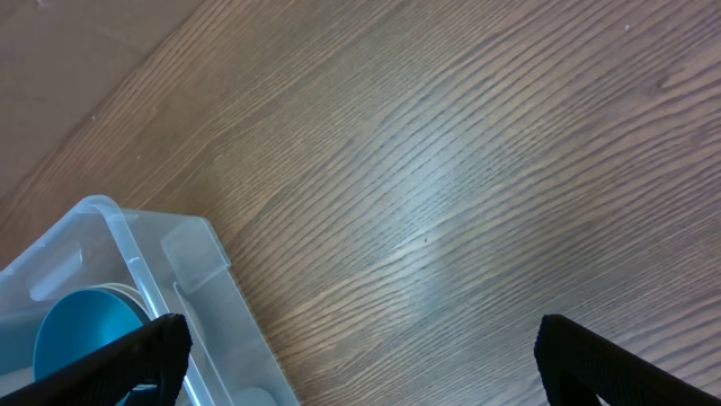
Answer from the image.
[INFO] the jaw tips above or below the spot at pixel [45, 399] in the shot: above
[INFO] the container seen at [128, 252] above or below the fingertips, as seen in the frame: above
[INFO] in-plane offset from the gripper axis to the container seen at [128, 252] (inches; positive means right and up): [-7.5, -3.6]
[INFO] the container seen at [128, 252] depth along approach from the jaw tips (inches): 7.2
